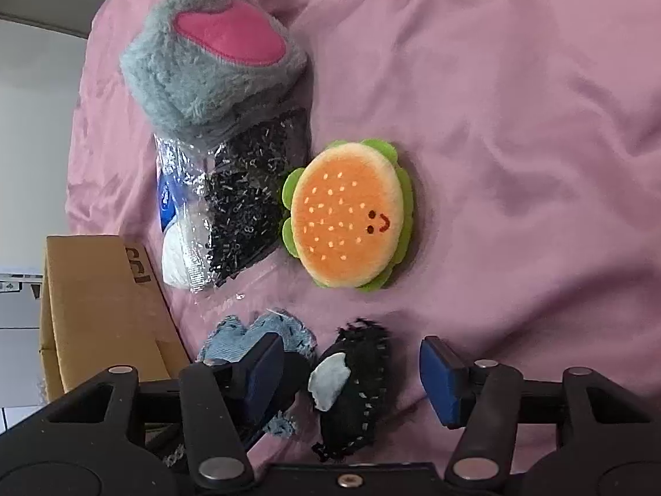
The span of the burger plush near (349, 225) from edge to edge is 2 inches.
The burger plush near (349, 225) lies at roughly 6 inches from the camera.
Between the cardboard box near (104, 311) and the purple bedsheet near (574, 43), the one closer to the camera is the purple bedsheet.
